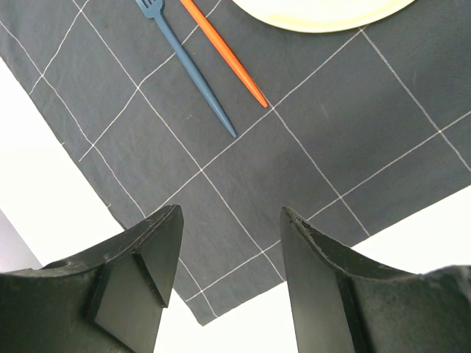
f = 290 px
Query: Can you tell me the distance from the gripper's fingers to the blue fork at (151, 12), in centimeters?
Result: Approximately 21.1 centimeters.
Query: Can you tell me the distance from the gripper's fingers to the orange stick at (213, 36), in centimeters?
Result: Approximately 16.6 centimeters.
